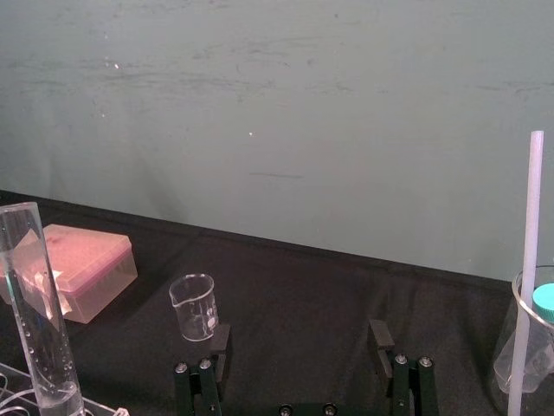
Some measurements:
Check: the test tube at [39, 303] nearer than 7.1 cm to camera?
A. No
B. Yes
A. No
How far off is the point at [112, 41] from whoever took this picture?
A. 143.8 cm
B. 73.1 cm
B. 73.1 cm
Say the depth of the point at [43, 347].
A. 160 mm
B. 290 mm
A. 160 mm
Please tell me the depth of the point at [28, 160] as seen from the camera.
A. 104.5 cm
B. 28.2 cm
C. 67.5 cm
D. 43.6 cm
A. 104.5 cm
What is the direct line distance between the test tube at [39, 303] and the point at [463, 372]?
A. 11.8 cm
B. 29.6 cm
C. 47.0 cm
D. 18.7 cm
B. 29.6 cm
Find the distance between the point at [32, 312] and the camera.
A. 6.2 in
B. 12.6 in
A. 6.2 in
